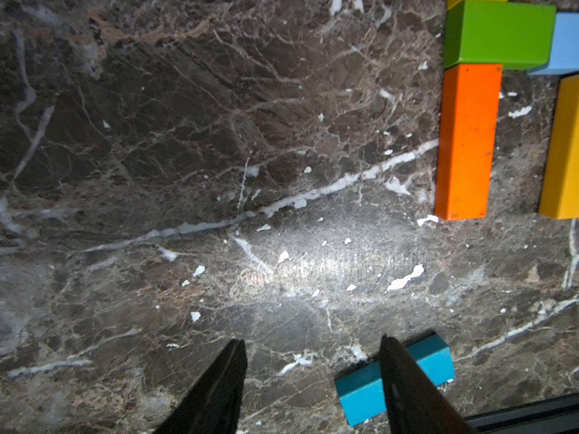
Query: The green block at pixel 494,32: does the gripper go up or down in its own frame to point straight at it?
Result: In gripper coordinates, pointing straight at the green block at pixel 494,32 requires the gripper to move up.
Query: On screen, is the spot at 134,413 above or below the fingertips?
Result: The spot at 134,413 appears below the fingertips in the image.
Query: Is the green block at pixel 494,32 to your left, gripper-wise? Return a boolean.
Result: false
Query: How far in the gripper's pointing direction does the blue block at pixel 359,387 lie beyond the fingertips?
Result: Approx. 4.3 cm.
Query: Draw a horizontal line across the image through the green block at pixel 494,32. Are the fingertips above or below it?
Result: In the image, the fingertips are below the green block at pixel 494,32.
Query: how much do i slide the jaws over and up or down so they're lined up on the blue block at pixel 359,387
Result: 3.7 cm right and 10.2 cm down, then it's aligned.
